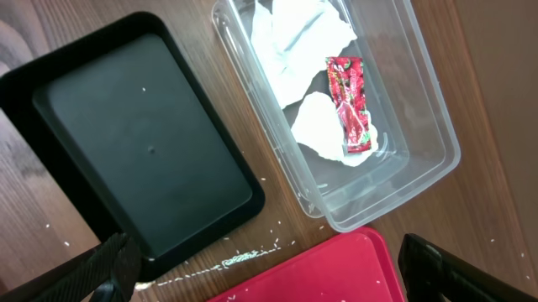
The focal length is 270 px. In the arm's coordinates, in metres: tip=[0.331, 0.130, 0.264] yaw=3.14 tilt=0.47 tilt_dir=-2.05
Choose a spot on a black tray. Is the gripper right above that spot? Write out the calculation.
Black tray: pixel (105, 104)
Going straight down, the gripper lands at: (221, 167)
Error right in the image ~ -0.139 m
Error up in the image ~ 0.079 m
Image right, in the arm's axes = (cos(yaw), sin(yaw)) = (cos(3.14), sin(3.14)) = (-1.000, 0.002)
Image up, in the arm's axes = (-sin(yaw), cos(yaw)) = (-0.002, -1.000)
Move = error right * image right + error up * image up = -0.139 * (-1.000, 0.002) + 0.079 * (-0.002, -1.000) = (0.139, -0.079) m
New position = tip + move = (0.331, 0.130) + (0.139, -0.079) = (0.470, 0.051) m
Distance to move = sqrt(0.139**2 + (-0.079)**2) = 0.160 m
Lined up (within 0.02 m)? 0.160 >= 0.02, so no
